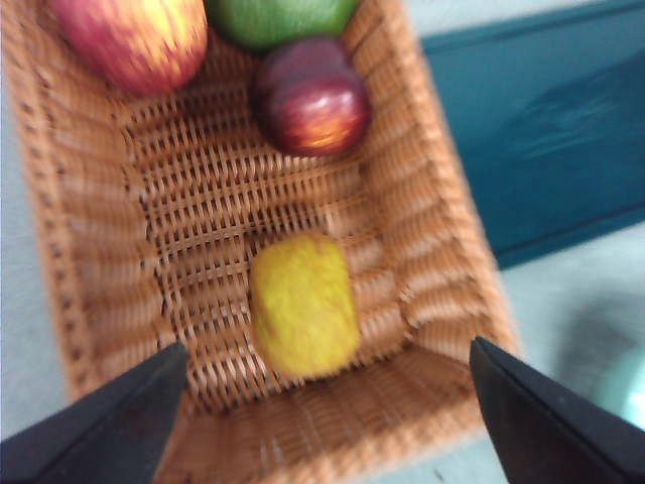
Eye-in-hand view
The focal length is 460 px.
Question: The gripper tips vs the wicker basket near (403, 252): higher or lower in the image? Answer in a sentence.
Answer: The gripper tips are lower in the image.

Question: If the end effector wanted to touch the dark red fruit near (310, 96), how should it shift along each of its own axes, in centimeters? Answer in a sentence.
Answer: The TCP reaches the dark red fruit near (310, 96) after a tool-frame translation of 1.1 centimeters left, 5.9 centimeters up and 13.2 centimeters forward.

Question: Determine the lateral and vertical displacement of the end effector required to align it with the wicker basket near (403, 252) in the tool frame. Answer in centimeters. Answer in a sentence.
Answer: In the gripper's own frame, pointing the fingers straight at the wicker basket near (403, 252) calls for a shift of 4.1 centimeters right and 2.5 centimeters down.

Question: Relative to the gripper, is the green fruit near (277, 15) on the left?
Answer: Yes

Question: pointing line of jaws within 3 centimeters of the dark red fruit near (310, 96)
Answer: No

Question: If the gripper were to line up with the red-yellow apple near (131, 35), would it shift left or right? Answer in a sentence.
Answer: Relative to my fingers, the red-yellow apple near (131, 35) is on my left.

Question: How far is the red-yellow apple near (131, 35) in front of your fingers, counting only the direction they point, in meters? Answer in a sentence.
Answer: The fingertips would draw level with the red-yellow apple near (131, 35) after a forward move of 0.129 meters.

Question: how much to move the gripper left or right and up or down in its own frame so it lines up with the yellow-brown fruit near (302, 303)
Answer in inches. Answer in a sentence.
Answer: To line the gripper up with the yellow-brown fruit near (302, 303) in its own frame, it should move 0.5 inches left and 1.1 inches down.

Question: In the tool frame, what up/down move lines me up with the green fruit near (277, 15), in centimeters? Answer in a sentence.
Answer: The up/down move of the end effector in its own frame that lines it up with the green fruit near (277, 15) is 9.8 centimeters up.

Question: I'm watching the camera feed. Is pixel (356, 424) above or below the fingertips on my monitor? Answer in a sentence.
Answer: In the picture, pixel (356, 424) is below the fingertips.

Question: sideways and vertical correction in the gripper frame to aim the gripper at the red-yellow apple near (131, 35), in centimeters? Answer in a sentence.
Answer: To line the gripper up with the red-yellow apple near (131, 35) in its own frame, it should move 9.3 centimeters left and 8.6 centimeters up.

